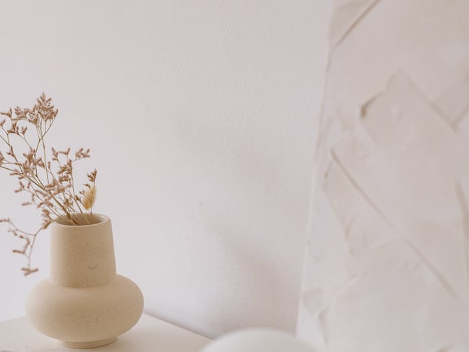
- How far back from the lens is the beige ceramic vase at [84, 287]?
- Roughly 129 centimetres.
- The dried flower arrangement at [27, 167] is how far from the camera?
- About 127 centimetres.
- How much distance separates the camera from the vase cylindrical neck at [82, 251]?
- Close to 129 centimetres.
